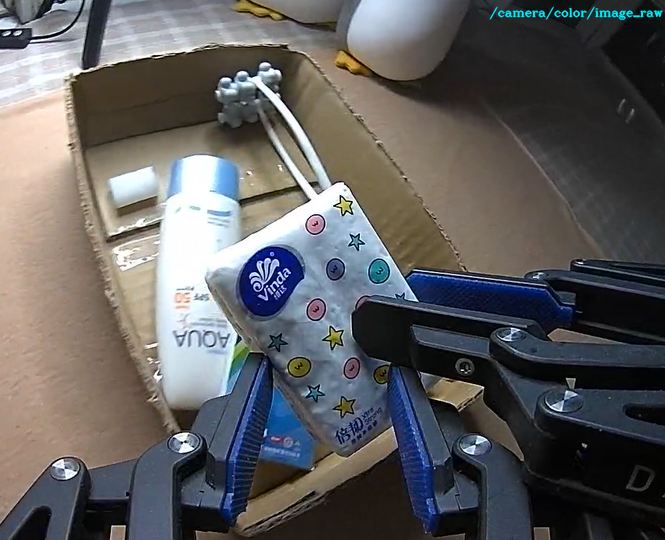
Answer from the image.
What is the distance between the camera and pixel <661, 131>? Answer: 41.4 in
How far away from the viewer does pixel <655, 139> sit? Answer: 36.2 in
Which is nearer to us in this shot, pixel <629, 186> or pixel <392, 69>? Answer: pixel <392, 69>
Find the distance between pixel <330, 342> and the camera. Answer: 4.7 in
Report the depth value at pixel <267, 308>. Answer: 4.5 in
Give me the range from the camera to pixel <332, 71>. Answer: 15.1 in
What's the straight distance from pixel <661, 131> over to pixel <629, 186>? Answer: 34.0 in
